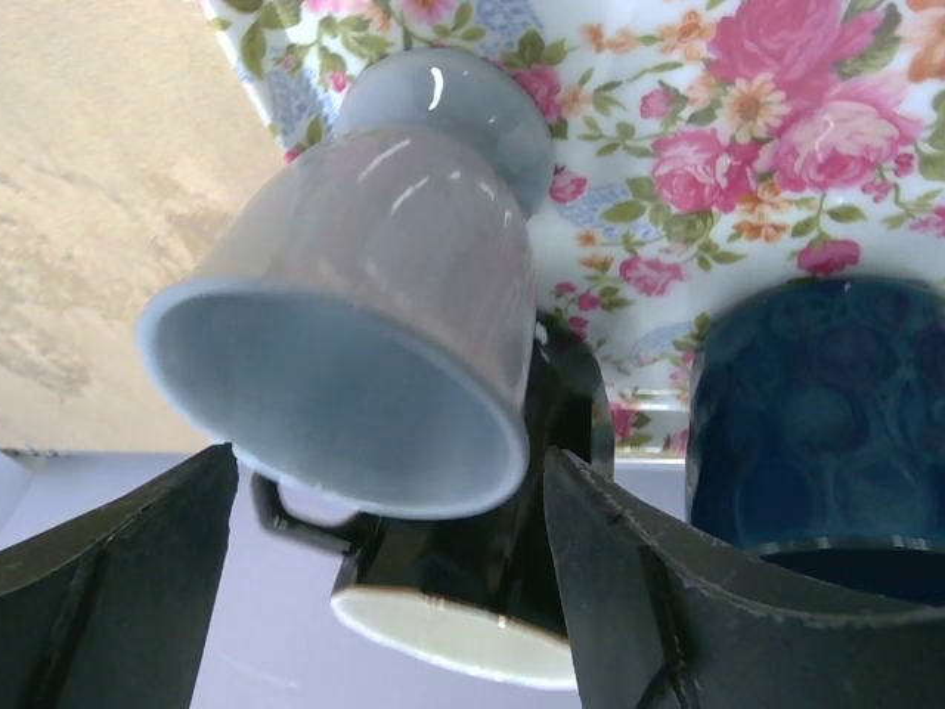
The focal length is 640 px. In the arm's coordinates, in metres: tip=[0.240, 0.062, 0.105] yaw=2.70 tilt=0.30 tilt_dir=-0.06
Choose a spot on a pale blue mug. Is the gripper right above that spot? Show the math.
Pale blue mug: at (380, 296)
Spot straight below the gripper: (413, 398)
Error right in the picture ~ -0.005 m
Error up in the picture ~ 0.042 m
Picture right, in the arm's axes = (cos(yaw), sin(yaw)) = (cos(2.70), sin(2.70)) = (-0.904, 0.427)
Picture up, in the arm's axes = (-sin(yaw), cos(yaw)) = (-0.427, -0.904)
Move = error right * picture right + error up * picture up = -0.005 * (-0.904, 0.427) + 0.042 * (-0.427, -0.904) = (-0.013, -0.040) m
New position = tip + move = (0.240, 0.062) + (-0.013, -0.040) = (0.227, 0.022) m
Distance to move = sqrt((-0.013)**2 + (-0.040)**2) = 0.042 m
Lined up (within 0.02 m)? 0.042 >= 0.02, so no
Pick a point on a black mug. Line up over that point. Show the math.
Black mug: at (483, 576)
Spot straight below the gripper: (413, 398)
Error right in the picture ~ 0.027 m
Error up in the picture ~ -0.035 m
Picture right, in the arm's axes = (cos(yaw), sin(yaw)) = (cos(2.70), sin(2.70)) = (-0.904, 0.427)
Picture up, in the arm's axes = (-sin(yaw), cos(yaw)) = (-0.427, -0.904)
Move = error right * picture right + error up * picture up = 0.027 * (-0.904, 0.427) + (-0.035) * (-0.427, -0.904) = (-0.009, 0.043) m
New position = tip + move = (0.240, 0.062) + (-0.009, 0.043) = (0.231, 0.105) m
Distance to move = sqrt((-0.009)**2 + 0.043**2) = 0.044 m
Lined up before moving (within 0.02 m)? 0.044 >= 0.02, so no
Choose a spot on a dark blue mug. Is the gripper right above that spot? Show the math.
Dark blue mug: at (852, 414)
Spot straight below the gripper: (413, 398)
Error right in the picture ~ 0.107 m
Error up in the picture ~ 0.000 m
Picture right, in the arm's axes = (cos(yaw), sin(yaw)) = (cos(2.70), sin(2.70)) = (-0.904, 0.427)
Picture up, in the arm's axes = (-sin(yaw), cos(yaw)) = (-0.427, -0.904)
Move = error right * picture right + error up * picture up = 0.107 * (-0.904, 0.427) + 0.000 * (-0.427, -0.904) = (-0.097, 0.046) m
New position = tip + move = (0.240, 0.062) + (-0.097, 0.046) = (0.143, 0.108) m
Distance to move = sqrt((-0.097)**2 + 0.046**2) = 0.107 m
Lined up (within 0.02 m)? 0.107 >= 0.02, so no
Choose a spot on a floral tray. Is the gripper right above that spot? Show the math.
Floral tray: at (823, 89)
Spot straight below the gripper: (413, 398)
Error right in the picture ~ 0.078 m
Error up in the picture ~ 0.053 m
Picture right, in the arm's axes = (cos(yaw), sin(yaw)) = (cos(2.70), sin(2.70)) = (-0.904, 0.427)
Picture up, in the arm's axes = (-sin(yaw), cos(yaw)) = (-0.427, -0.904)
Move = error right * picture right + error up * picture up = 0.078 * (-0.904, 0.427) + 0.053 * (-0.427, -0.904) = (-0.093, -0.015) m
New position = tip + move = (0.240, 0.062) + (-0.093, -0.015) = (0.147, 0.047) m
Distance to move = sqrt((-0.093)**2 + (-0.015)**2) = 0.094 m
Lined up (within 0.02 m)? 0.094 >= 0.02, so no
